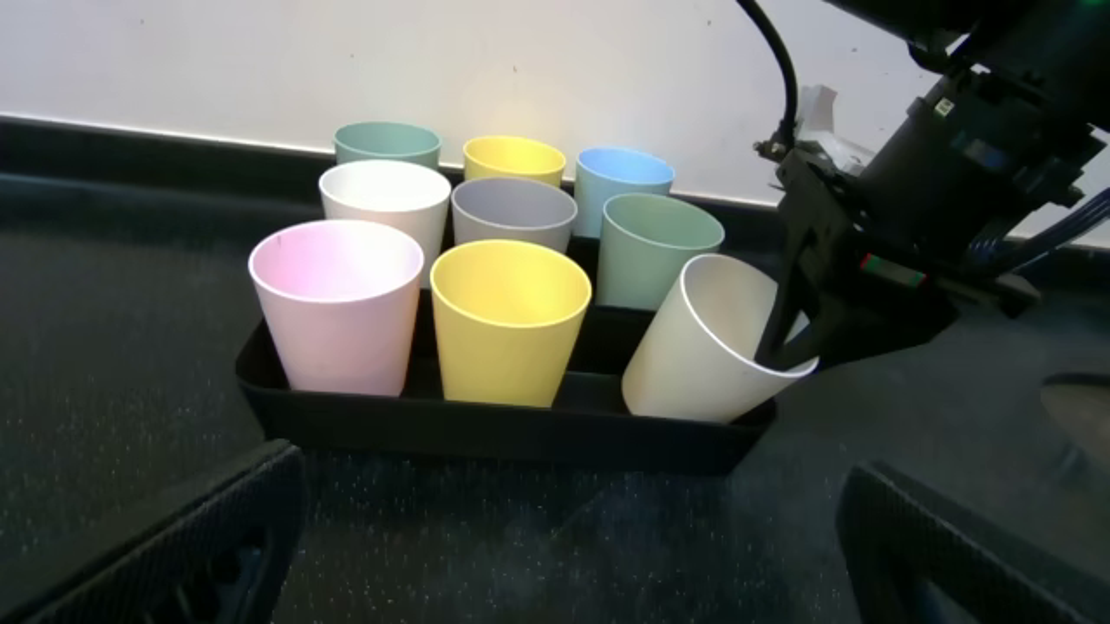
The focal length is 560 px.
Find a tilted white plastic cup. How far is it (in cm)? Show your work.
Location: (705, 347)
Endpoints: (669, 291), (742, 413)
Span in pixels = √((742 - 669)² + (413 - 291)²) = 142 px
Real span ≈ 6.8 cm
Distance = focal length × real span / span in pixels = 560 × 6.8 / 142 = 26.8 cm
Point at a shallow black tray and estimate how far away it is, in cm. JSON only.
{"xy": [503, 430], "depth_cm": 26.9}
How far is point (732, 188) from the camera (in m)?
0.513
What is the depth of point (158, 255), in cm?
41.6
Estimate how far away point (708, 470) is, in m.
0.293
